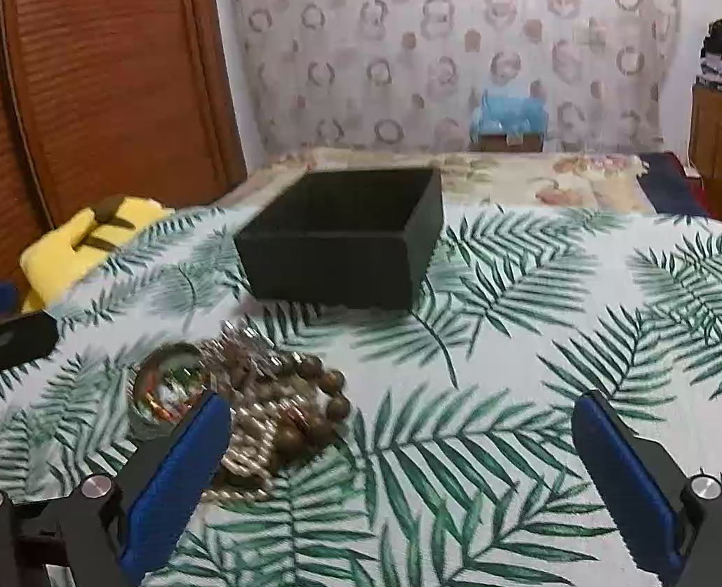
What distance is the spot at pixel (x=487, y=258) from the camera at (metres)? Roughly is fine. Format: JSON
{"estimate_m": 0.32}

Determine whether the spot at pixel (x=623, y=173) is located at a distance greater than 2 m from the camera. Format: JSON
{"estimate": false}

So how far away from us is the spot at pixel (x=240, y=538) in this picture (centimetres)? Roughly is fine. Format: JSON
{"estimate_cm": 17}

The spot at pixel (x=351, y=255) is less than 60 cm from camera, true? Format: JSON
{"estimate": true}

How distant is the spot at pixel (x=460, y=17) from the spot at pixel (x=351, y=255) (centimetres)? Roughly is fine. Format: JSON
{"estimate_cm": 200}

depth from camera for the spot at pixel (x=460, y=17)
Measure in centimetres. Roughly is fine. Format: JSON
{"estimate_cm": 173}

